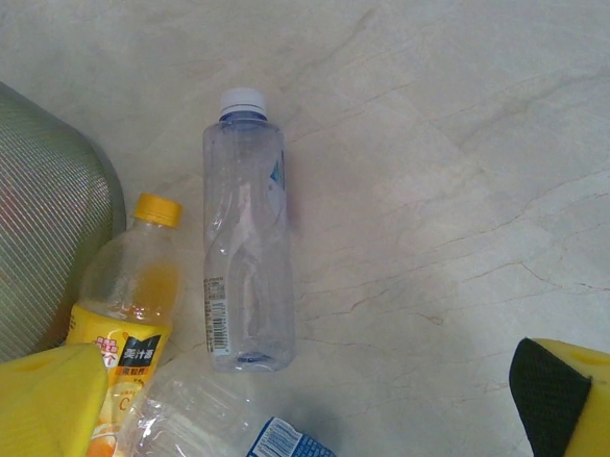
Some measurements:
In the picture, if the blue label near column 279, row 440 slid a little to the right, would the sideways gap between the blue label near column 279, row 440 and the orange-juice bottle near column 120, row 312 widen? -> yes
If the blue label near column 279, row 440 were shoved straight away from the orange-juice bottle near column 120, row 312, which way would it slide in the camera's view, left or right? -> right
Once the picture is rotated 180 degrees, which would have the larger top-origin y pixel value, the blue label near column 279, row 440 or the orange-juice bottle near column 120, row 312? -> the orange-juice bottle
